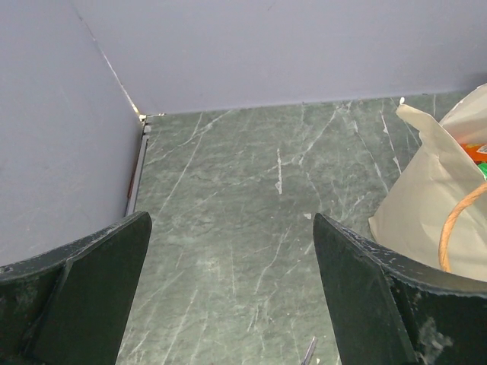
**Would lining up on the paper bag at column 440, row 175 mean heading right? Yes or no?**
yes

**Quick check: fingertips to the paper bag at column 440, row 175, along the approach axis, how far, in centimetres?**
roughly 9.2 centimetres

